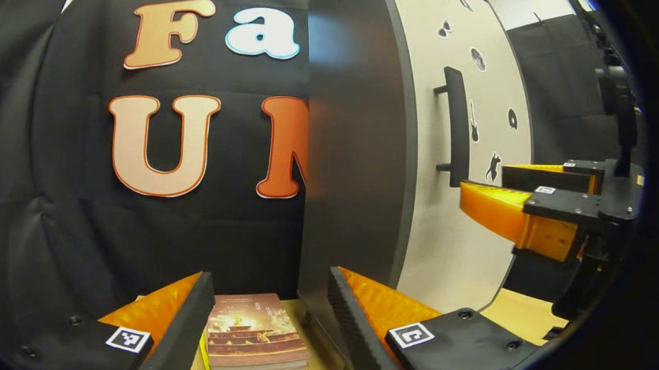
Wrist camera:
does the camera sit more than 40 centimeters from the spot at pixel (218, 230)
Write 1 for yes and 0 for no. 1
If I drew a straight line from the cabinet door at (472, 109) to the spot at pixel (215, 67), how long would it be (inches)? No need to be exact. Just about 24 inches.
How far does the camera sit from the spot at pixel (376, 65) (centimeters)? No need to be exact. The depth is 29 centimeters.
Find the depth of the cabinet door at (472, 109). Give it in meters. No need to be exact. Close to 0.29 meters.
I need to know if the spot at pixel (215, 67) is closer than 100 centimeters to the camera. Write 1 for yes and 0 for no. 1
